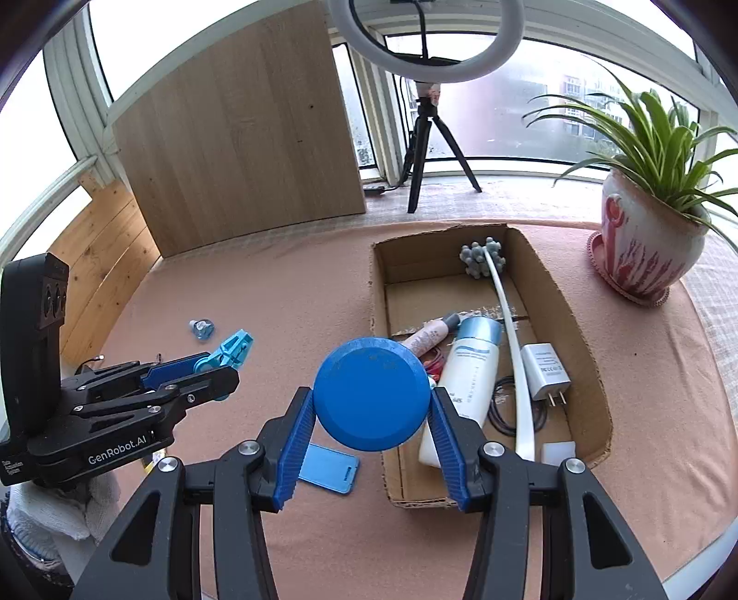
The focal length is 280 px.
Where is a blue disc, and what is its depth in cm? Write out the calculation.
Position in the image: (372, 388)
Edges: (313, 394), (430, 394)
Size in pixels = 430 - 313 = 117 px
Physical size ~ 4.5 cm
Distance = focal length * physical size / size in pixels = 280 * 4.5 / 117 = 10.8 cm
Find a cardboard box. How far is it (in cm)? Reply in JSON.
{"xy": [421, 282], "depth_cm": 33.2}
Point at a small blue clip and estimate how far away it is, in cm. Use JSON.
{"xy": [231, 353], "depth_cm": 16.5}
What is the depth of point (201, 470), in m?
0.064
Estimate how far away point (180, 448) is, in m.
0.259
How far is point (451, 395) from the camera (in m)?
0.212
